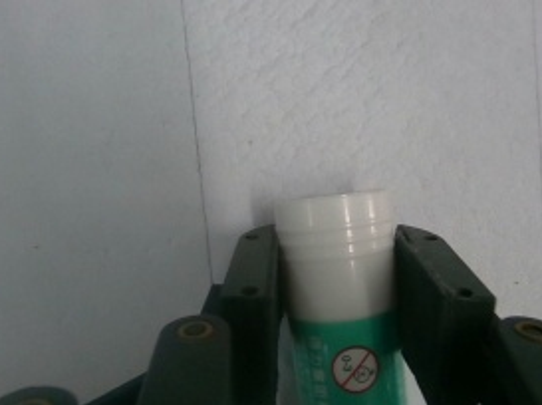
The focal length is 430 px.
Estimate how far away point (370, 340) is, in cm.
8.7
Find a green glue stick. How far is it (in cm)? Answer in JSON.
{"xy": [336, 227], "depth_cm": 8.5}
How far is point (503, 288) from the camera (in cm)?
12.9
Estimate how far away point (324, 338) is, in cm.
8.7
